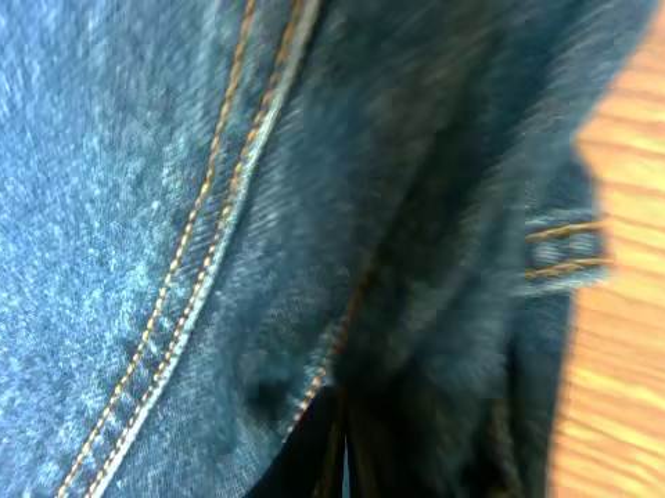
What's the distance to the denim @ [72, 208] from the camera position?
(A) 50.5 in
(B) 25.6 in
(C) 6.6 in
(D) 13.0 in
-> (C)
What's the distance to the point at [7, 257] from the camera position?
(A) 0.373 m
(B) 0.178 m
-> (B)
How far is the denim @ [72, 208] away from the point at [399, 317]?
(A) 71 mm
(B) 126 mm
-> (B)
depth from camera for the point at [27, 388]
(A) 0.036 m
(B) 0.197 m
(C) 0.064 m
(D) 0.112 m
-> (B)
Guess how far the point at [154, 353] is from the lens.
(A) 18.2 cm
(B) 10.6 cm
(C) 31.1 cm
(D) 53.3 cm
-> (A)
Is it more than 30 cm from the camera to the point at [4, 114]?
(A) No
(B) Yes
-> (A)
